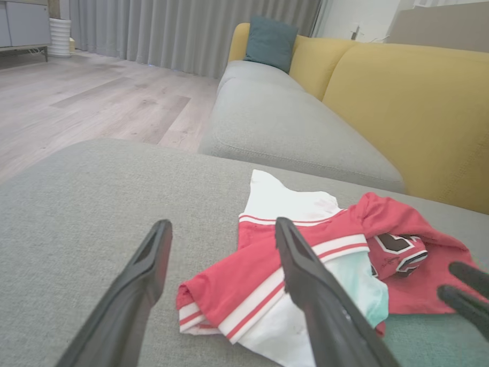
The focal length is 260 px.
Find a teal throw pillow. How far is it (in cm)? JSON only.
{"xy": [273, 33], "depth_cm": 239.7}
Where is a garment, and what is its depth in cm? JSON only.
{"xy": [235, 304], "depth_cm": 19.7}
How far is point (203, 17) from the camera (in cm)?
312.9
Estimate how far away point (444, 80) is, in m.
0.679
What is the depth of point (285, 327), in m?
0.198
